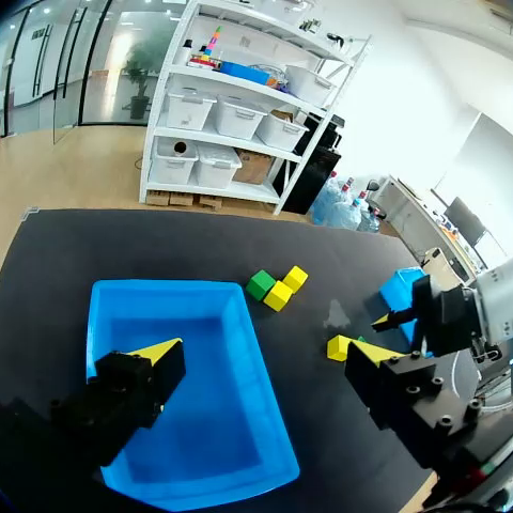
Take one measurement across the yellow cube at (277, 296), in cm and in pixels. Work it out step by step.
Real size ≈ 4.1 cm
Edges: (270, 307), (286, 285)
Apparent size = √((286 − 270)² + (307 − 285)²) = 27 px
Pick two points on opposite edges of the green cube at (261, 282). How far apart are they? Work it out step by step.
Real size ≈ 4.1 cm
Edges: (251, 294), (269, 274)
Apparent size = √((269 − 251)² + (294 − 274)²) = 27 px
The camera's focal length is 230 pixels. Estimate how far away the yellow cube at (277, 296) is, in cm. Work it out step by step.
Depth = focal length × real size ÷ apparent size = 230 × 4.1 ÷ 27 = 34.9 cm
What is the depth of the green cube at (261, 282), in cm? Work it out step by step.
Depth = focal length × real size ÷ apparent size = 230 × 4.1 ÷ 27 = 34.9 cm
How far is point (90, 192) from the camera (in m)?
1.232
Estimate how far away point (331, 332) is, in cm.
36.0
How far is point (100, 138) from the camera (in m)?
1.717
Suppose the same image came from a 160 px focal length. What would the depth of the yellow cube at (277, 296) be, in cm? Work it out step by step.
Depth = focal length × real size ÷ apparent size = 160 × 4.1 ÷ 27 = 24.3 cm
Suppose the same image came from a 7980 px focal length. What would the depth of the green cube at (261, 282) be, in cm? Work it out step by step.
Depth = focal length × real size ÷ apparent size = 7980 × 4.1 ÷ 27 = 1211.8 cm
